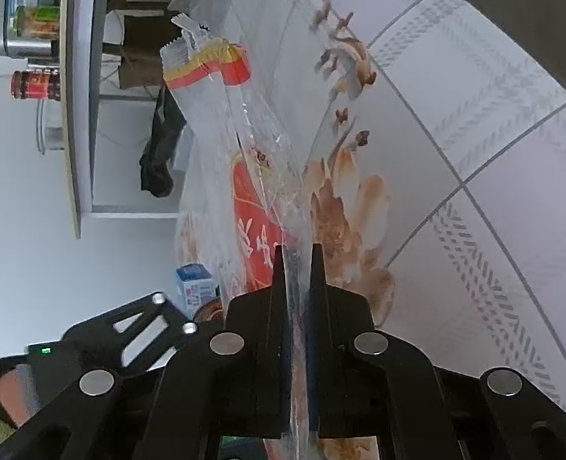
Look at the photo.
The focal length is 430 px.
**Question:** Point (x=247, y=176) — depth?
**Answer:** It's about 13.9 centimetres away.

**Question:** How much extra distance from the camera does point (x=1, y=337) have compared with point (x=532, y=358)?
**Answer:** It's 138.1 centimetres farther away.

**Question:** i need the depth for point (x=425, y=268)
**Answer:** Its depth is about 16.7 centimetres.

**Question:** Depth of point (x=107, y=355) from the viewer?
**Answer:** I'd estimate 24.8 centimetres.

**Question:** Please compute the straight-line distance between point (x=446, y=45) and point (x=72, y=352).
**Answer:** About 22.8 centimetres.

